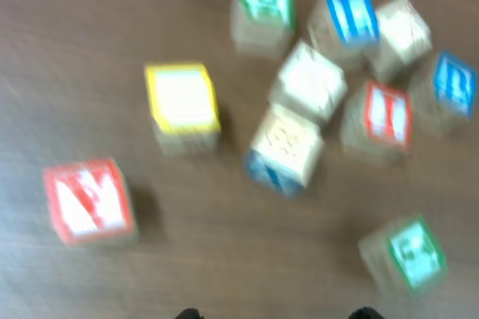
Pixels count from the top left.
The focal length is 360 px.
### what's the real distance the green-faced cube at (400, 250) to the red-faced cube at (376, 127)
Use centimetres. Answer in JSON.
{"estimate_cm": 7.2}

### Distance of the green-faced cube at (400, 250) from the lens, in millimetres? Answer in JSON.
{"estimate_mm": 193}

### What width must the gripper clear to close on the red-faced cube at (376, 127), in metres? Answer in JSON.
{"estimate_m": 0.040}

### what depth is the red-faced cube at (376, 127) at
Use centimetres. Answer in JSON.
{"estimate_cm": 20.9}

